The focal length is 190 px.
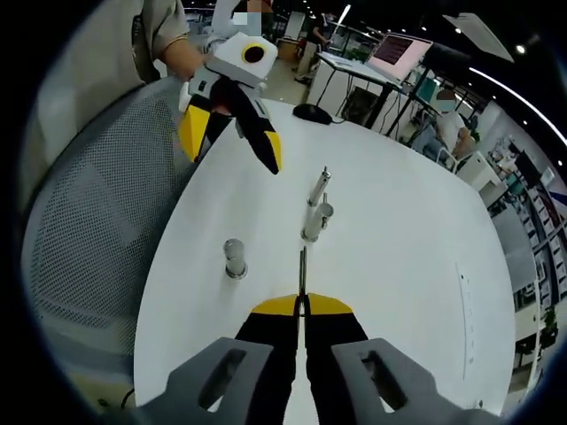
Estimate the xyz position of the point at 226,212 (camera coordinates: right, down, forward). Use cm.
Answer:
(-9.8, -0.2, 25.0)

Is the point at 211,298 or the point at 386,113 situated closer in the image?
the point at 211,298

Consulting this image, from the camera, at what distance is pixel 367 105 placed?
2.146 meters

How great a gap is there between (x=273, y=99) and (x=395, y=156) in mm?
2231

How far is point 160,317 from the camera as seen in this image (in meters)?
0.147

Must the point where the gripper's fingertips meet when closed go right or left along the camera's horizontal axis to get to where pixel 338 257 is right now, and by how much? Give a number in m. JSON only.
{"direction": "right", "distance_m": 0.056}

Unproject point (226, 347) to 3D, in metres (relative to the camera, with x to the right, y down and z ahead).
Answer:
(-0.025, 0.047, 0.050)

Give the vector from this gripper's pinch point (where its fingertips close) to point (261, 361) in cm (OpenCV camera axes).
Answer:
(-1.5, -1.5, -8.1)

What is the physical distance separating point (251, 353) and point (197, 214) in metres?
0.228

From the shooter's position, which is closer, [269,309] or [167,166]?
[269,309]

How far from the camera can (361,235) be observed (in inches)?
11.25

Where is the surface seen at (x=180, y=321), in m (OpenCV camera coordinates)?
(-0.130, 0.122, 0.153)

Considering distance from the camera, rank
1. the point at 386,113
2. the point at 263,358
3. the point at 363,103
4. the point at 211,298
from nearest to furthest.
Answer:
the point at 263,358 → the point at 211,298 → the point at 386,113 → the point at 363,103

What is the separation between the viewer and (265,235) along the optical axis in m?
0.246

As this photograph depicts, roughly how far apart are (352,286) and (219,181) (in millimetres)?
251

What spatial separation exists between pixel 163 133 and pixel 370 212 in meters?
0.376

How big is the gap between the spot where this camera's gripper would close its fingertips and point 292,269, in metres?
0.103

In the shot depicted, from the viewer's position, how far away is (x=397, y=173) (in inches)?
16.85

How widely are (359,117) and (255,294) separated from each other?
273.0 centimetres

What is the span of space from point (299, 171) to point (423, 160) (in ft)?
1.713

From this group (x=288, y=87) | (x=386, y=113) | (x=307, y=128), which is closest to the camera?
(x=307, y=128)

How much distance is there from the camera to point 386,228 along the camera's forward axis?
1.009 feet

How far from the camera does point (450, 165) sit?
1529mm

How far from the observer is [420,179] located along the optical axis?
45.9 centimetres

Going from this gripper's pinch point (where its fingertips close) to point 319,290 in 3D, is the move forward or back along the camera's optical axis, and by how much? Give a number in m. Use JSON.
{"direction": "forward", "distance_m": 0.094}

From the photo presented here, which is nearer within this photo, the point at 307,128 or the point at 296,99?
the point at 307,128

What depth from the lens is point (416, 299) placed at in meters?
0.238
